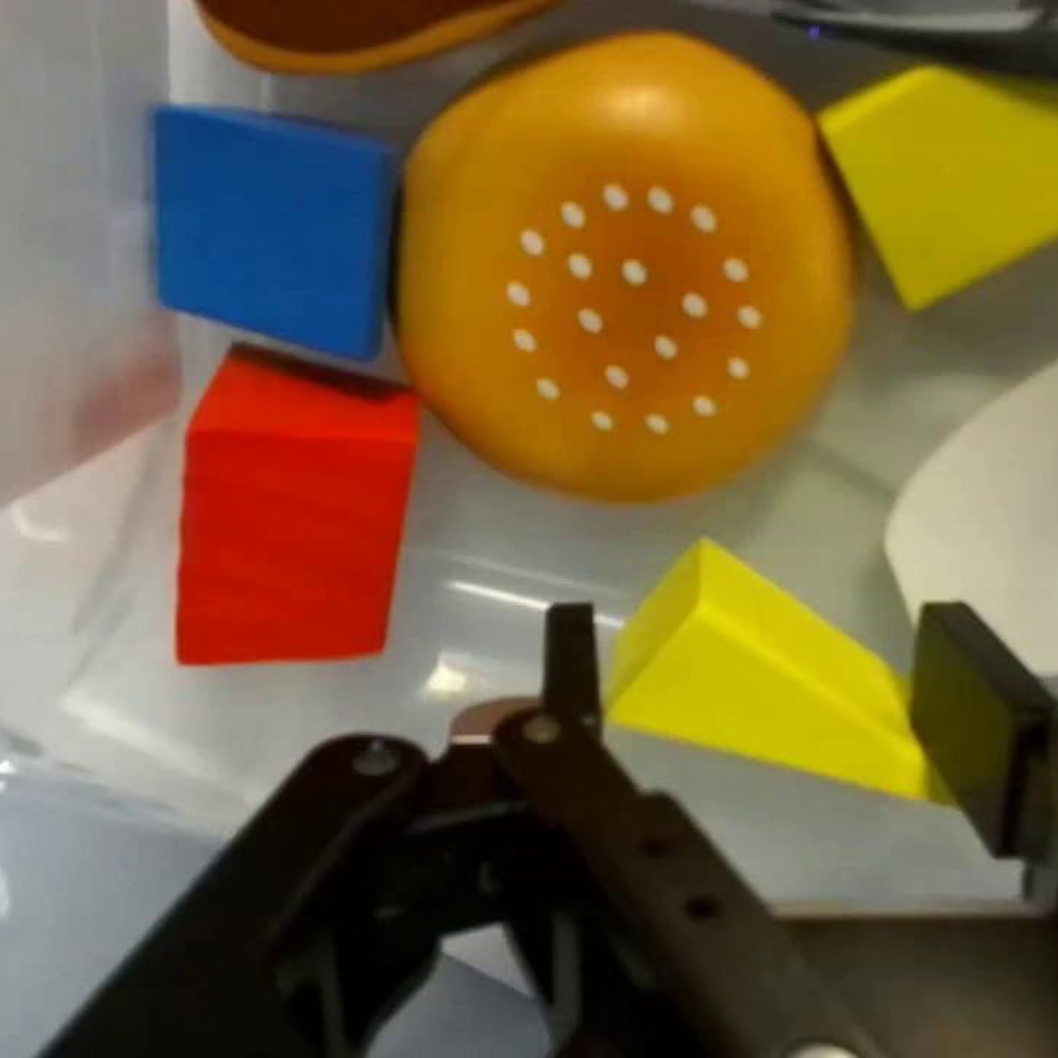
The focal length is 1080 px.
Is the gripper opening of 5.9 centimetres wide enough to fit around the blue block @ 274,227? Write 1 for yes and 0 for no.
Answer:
1
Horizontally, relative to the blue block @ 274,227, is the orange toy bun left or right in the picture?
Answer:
right
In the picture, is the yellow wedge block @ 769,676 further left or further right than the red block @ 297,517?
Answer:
right
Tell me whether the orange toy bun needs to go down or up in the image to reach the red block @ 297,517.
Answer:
down
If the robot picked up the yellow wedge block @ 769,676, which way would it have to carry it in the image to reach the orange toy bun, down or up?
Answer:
up
